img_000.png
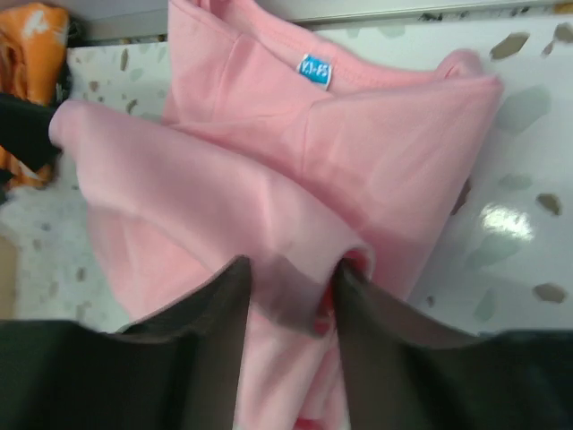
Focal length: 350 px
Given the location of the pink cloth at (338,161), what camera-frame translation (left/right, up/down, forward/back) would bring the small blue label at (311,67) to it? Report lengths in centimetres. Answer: 1.3 cm to the right / 5.7 cm down / 2.3 cm back
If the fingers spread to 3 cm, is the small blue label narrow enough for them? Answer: yes
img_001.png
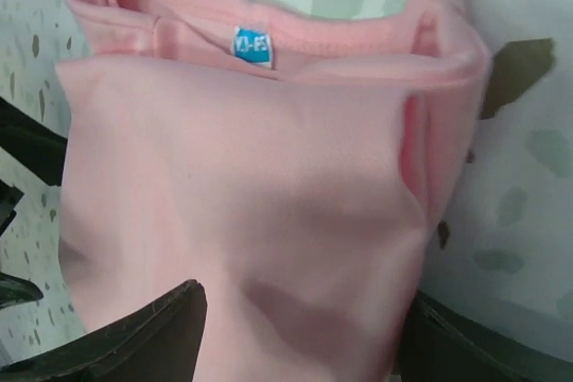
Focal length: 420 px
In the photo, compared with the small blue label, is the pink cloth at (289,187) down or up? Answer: down
